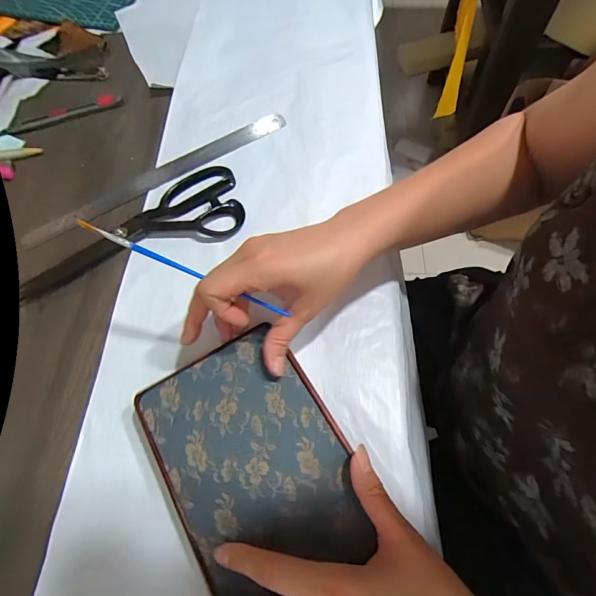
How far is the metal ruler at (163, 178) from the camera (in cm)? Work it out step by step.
Opposite edges: (21, 243), (282, 116)
True size ≈ 33.6 cm
Apparent size = √((282 − 21)² + (243 − 116)²) = 290 px
Focal length ≈ 380 px
Depth = focal length × true size ÷ apparent size = 380 × 33.6 ÷ 290 = 44.0 cm
